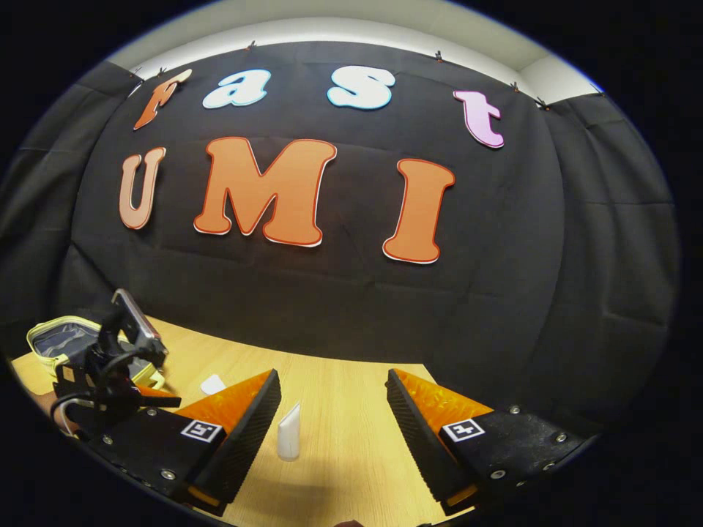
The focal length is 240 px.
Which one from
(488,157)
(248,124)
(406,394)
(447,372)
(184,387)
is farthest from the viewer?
(447,372)

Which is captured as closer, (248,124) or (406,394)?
(406,394)

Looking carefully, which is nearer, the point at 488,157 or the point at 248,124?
the point at 248,124

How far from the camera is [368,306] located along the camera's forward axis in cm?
62.8

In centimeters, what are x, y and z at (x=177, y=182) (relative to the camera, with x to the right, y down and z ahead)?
(-49.5, -27.6, 50.0)

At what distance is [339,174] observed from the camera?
53.6 cm

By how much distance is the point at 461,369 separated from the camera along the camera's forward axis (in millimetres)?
708

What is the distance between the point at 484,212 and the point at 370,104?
1.532 ft

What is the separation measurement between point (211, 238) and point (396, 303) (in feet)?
1.798

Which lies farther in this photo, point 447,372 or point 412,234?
point 447,372

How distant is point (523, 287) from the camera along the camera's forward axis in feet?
2.112

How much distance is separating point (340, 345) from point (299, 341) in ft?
0.401

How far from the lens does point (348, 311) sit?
0.631m

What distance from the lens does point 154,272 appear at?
55.3cm

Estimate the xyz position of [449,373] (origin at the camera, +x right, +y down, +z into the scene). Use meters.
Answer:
(0.368, 0.447, 0.711)

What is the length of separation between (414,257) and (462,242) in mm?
151

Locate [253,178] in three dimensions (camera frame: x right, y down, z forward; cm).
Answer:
(-24.2, -24.9, 51.9)

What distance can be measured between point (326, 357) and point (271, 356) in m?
0.174

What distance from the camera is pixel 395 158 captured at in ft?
1.759

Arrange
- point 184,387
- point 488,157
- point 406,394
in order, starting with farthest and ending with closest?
point 488,157
point 184,387
point 406,394

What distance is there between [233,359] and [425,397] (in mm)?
633

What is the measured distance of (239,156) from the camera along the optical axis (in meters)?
0.502

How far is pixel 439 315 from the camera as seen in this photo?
649 mm
